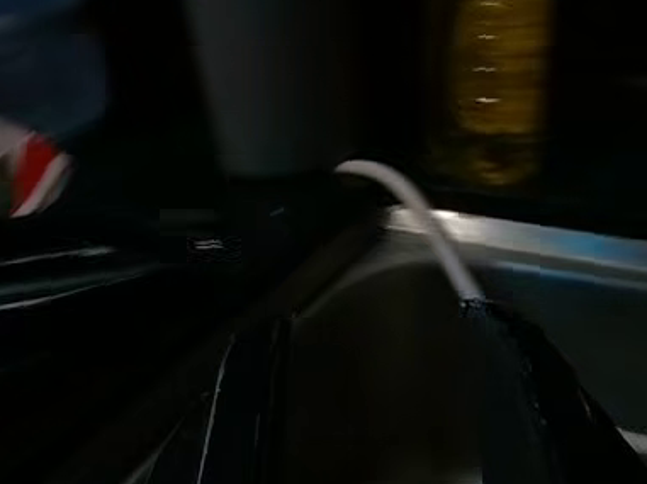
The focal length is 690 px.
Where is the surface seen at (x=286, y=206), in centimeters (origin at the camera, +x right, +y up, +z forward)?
(-2.4, 2.3, 43.7)

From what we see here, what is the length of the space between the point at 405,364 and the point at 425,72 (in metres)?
0.191

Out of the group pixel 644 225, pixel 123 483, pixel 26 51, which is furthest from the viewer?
pixel 26 51

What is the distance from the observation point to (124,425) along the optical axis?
0.290 metres

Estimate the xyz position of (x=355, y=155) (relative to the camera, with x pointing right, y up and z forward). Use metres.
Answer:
(0.022, 0.062, 0.481)

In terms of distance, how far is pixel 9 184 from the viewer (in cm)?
36.2

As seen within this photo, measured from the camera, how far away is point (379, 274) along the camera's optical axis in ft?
1.376

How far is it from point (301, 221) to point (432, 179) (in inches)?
3.94

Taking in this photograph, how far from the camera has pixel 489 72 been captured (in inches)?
17.04

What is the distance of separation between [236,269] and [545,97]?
0.219 metres

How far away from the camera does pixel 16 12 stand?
0.531 metres

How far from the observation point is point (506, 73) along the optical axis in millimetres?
426

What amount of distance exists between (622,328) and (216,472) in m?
0.371

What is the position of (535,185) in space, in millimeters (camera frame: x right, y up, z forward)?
(134, 36, 434)

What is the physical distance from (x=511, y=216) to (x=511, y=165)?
0.037 meters

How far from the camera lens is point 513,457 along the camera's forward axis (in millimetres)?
81

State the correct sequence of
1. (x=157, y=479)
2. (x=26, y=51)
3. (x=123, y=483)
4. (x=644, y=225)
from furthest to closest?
1. (x=26, y=51)
2. (x=644, y=225)
3. (x=123, y=483)
4. (x=157, y=479)

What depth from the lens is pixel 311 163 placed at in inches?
18.25

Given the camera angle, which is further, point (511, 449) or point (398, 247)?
point (398, 247)

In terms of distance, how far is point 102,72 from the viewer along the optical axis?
24.01 inches

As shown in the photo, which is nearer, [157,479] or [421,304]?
[157,479]

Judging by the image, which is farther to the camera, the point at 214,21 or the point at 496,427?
the point at 214,21

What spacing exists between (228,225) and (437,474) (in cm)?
22.2
